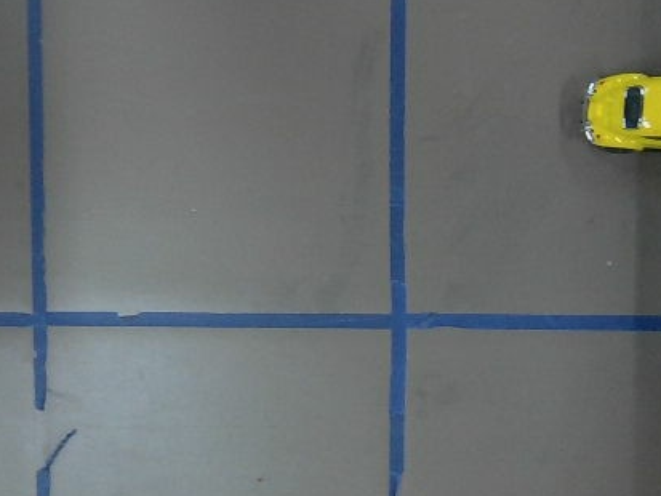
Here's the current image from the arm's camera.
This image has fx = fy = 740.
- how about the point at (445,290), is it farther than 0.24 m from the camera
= yes
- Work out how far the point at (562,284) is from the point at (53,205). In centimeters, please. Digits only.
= 34.9
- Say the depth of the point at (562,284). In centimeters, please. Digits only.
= 49.5
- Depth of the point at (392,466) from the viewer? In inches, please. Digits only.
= 19.9
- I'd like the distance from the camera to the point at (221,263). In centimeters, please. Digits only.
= 50.3
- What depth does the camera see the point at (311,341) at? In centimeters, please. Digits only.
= 50.3
